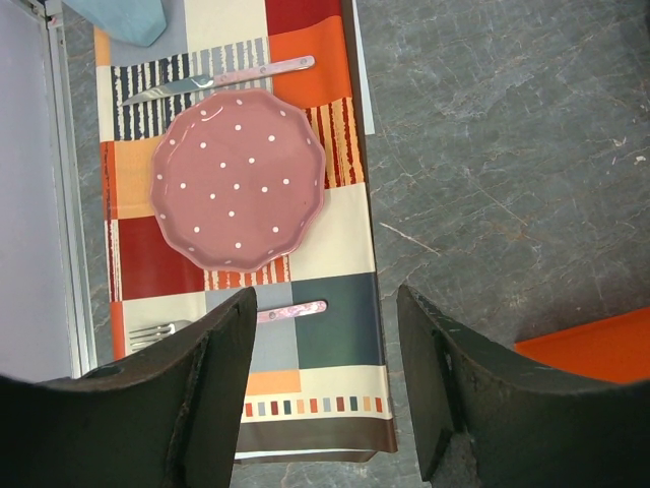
In terms of distance to the camera, between the point at x=141, y=285 and the point at x=464, y=435 the larger belongs to the point at x=141, y=285.
The point at x=200, y=393 lies at roughly 3.4 inches from the camera.
By my estimate, the point at x=166, y=263 is 17.4 inches from the camera.
The point at x=291, y=239 appears at a camera distance of 16.4 inches.
